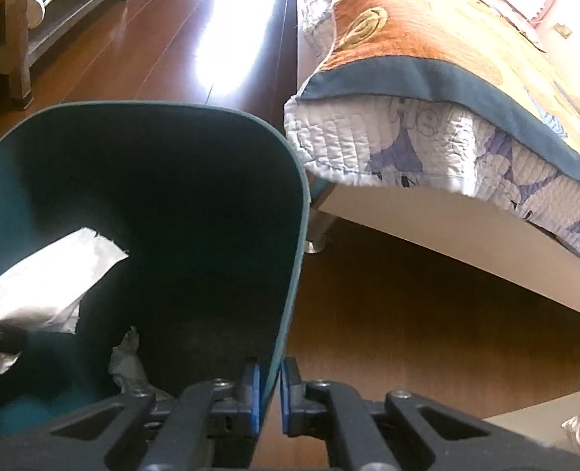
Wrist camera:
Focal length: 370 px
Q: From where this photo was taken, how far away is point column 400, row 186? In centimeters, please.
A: roughly 38.8 cm
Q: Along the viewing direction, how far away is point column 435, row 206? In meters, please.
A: roughly 0.445 m
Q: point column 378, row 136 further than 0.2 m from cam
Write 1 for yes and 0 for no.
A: 1
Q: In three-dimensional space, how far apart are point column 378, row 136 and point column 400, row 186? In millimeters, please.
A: roughly 64 mm
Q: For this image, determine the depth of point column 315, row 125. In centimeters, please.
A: roughly 36.6 cm
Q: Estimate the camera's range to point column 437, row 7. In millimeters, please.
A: roughly 432 mm
